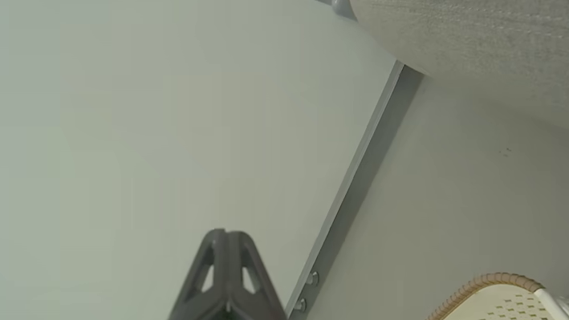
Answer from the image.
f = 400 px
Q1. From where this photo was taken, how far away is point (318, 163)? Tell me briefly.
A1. Looking through the camera, point (318, 163) is about 82.6 cm away.

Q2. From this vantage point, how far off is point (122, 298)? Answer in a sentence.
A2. Seen from the camera, point (122, 298) lies at a depth of 81.2 cm.

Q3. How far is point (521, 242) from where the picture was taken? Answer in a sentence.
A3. Seen from the camera, point (521, 242) lies at a depth of 55.7 cm.

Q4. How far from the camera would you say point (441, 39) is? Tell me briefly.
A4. The camera sees point (441, 39) at a depth of 32.2 cm.

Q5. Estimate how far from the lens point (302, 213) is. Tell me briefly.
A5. The picture puts point (302, 213) at a depth of 86.1 cm.

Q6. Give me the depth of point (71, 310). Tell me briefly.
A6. Along the camera's viewing axis, point (71, 310) is 78.8 cm out.

